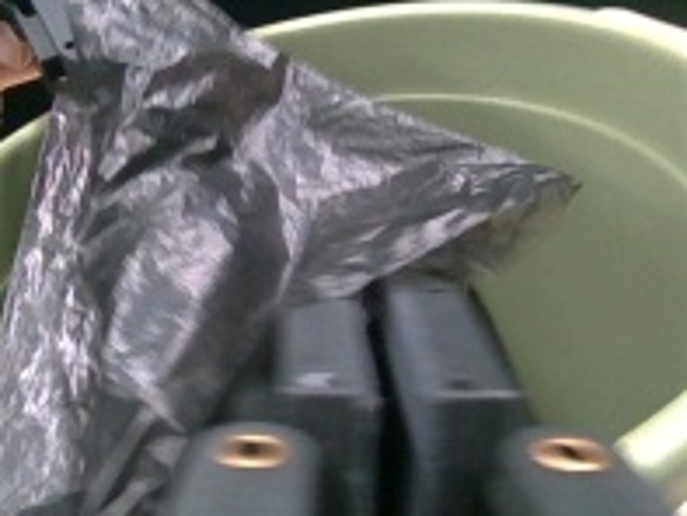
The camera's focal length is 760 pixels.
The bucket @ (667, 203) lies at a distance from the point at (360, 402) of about 161 mm.
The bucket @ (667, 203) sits 211 mm from the camera.
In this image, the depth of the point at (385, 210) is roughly 140 mm.
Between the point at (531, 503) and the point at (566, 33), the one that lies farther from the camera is the point at (566, 33).
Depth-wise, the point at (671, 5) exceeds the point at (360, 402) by 1505 mm.
